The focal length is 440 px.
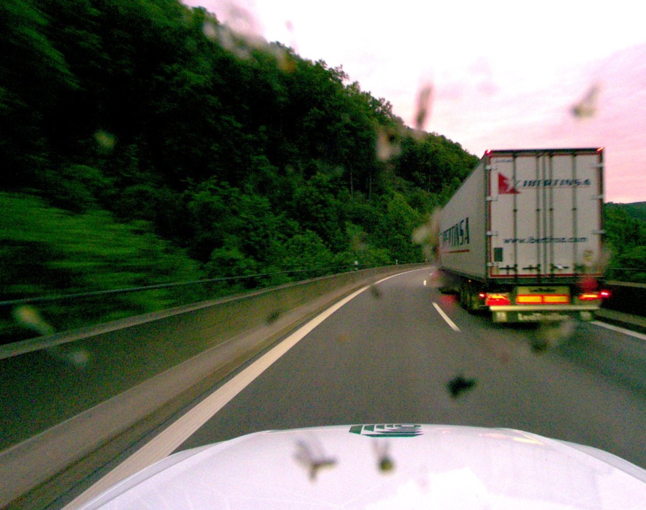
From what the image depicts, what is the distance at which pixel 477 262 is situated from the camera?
10375 millimetres

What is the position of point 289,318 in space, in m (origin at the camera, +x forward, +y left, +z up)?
(10.86, 0.76, -1.51)

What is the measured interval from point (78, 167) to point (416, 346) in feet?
247

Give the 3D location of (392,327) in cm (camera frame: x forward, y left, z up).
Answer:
(981, -161, -161)

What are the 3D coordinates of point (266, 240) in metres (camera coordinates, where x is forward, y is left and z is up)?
(77.78, 9.37, 2.39)

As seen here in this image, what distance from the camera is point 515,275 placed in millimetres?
8429

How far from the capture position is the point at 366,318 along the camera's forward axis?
11.4 m

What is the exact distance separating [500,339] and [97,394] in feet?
21.4

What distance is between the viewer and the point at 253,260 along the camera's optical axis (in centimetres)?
7047

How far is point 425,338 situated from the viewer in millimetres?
8269

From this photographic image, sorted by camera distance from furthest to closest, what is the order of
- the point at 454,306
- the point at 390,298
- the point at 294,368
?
the point at 390,298 → the point at 454,306 → the point at 294,368

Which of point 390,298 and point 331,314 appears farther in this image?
point 390,298

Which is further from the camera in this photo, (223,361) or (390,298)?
(390,298)

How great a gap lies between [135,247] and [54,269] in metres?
3.78

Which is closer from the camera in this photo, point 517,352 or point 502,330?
point 517,352

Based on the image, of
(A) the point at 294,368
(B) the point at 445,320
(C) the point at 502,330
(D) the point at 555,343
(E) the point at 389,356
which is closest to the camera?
(A) the point at 294,368

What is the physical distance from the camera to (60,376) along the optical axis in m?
4.25

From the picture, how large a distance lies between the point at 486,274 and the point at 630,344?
2.97 metres

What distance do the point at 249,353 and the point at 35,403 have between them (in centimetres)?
339

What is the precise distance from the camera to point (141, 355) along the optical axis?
18.0 feet

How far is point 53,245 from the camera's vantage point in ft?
48.4

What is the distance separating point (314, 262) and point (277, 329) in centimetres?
6359

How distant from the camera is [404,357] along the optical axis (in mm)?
6741
